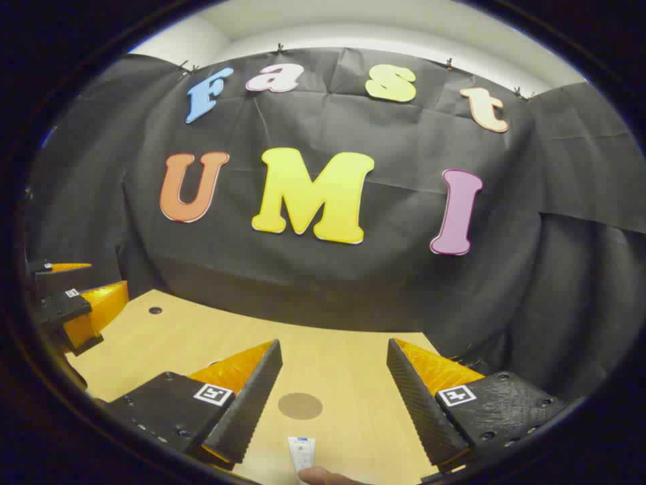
Which sits closer to the camera, pixel x=259, y=118 or the round brown coaster at x=300, y=405, in this frame? the round brown coaster at x=300, y=405
I want to know how far pixel x=212, y=257 is from the camera. 72.7 cm
camera to pixel x=424, y=286 distance pls 67.5 cm
how far away is pixel x=259, y=118 from the round brown coaster at x=300, y=405 102.5 cm
